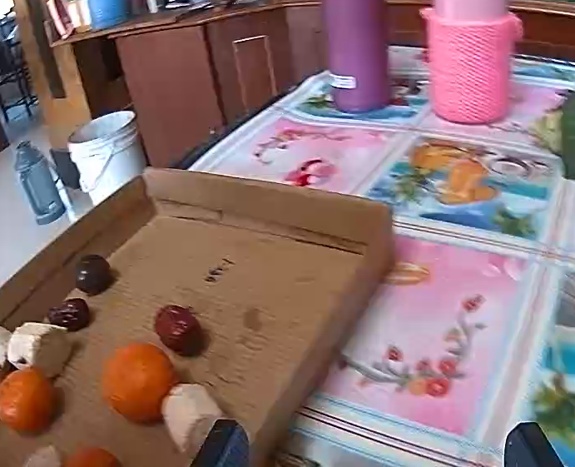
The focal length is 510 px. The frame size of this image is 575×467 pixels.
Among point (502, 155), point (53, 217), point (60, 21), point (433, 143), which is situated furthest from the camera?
point (53, 217)

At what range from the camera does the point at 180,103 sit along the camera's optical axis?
5.379 ft

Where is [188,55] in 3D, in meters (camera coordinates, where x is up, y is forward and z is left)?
(0.552, 1.505, 0.319)

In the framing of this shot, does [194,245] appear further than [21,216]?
No

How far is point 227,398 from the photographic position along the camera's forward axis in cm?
23.1

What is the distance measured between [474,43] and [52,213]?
2.128 metres

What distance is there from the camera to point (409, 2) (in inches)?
48.09

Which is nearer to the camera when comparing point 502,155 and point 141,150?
point 502,155

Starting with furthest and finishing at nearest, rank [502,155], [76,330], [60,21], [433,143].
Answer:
[60,21] > [433,143] > [502,155] > [76,330]

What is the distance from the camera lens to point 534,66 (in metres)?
0.523

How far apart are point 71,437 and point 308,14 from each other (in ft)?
4.590

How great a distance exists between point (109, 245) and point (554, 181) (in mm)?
333

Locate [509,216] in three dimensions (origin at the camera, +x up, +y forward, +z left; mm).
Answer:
(14, 317, -146)

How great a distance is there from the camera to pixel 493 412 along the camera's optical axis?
0.200 m

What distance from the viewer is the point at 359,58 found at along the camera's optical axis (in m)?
0.477

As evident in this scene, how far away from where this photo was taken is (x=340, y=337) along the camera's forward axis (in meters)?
0.244

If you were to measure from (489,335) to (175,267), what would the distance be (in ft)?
0.649

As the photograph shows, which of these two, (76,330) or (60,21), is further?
(60,21)

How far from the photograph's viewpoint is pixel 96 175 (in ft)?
6.214

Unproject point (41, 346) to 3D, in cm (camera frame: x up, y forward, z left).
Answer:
(-5.6, 25.1, 13.6)

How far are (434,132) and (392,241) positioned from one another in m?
0.197

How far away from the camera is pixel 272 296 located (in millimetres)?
286

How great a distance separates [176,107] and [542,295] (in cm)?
156.5
